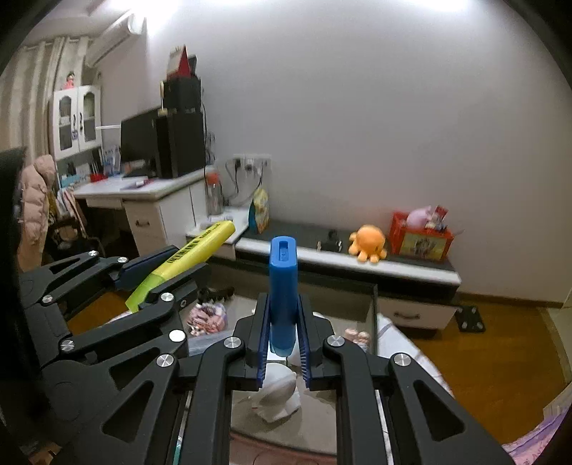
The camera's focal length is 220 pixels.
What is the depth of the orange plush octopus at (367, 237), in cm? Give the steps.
True span ~ 17.6 cm
Edges: (366, 262), (369, 224)
Span in pixels = sqrt((369 - 366)**2 + (262 - 224)**2) = 38 px
Depth = focal length * true span / span in pixels = 220 * 17.6 / 38 = 101.9 cm
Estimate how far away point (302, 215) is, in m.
1.283
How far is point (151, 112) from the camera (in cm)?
103.1
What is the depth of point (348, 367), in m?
0.062
